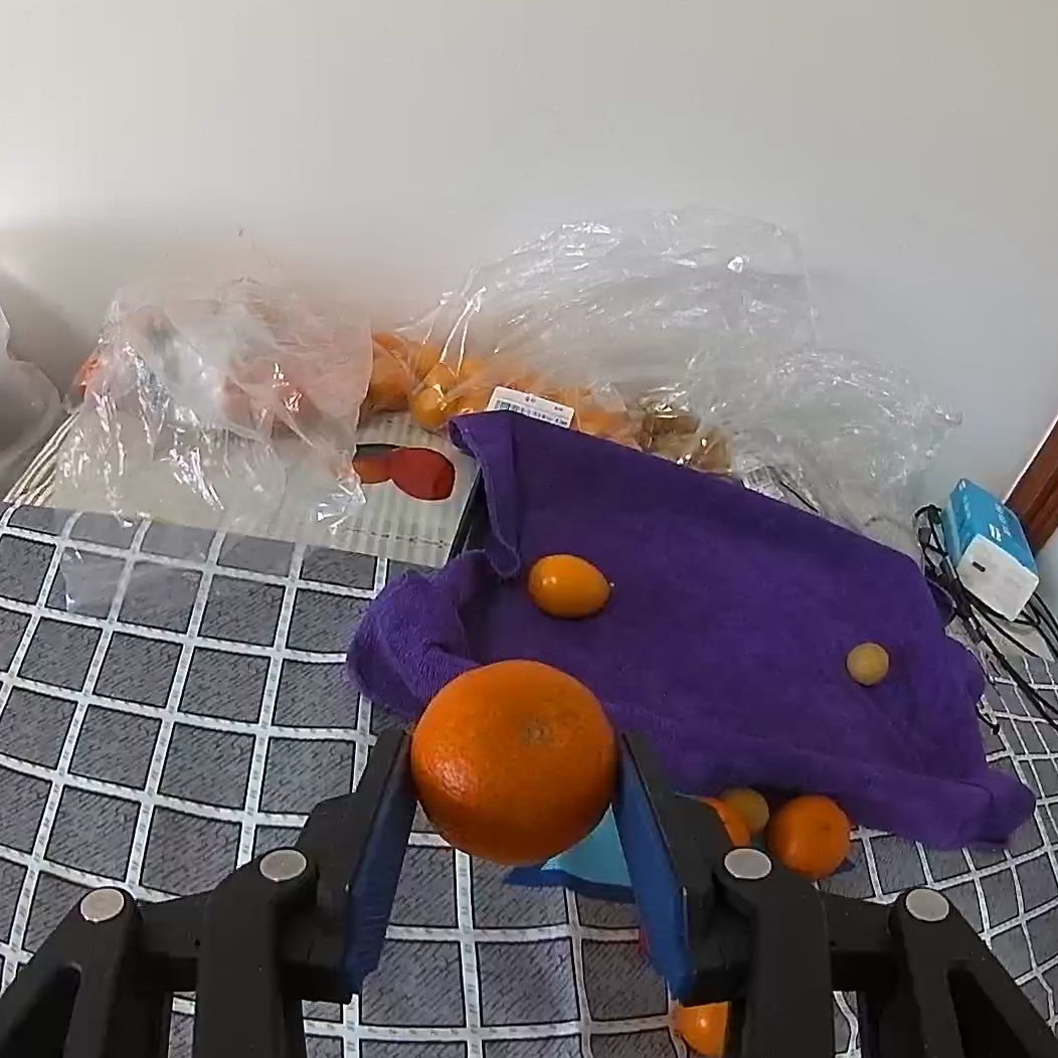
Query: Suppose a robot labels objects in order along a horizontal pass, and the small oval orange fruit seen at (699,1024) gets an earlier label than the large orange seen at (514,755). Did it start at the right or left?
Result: right
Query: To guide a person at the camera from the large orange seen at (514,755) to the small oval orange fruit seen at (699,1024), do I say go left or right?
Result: right
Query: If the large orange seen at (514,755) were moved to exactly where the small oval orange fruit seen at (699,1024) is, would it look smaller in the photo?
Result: yes
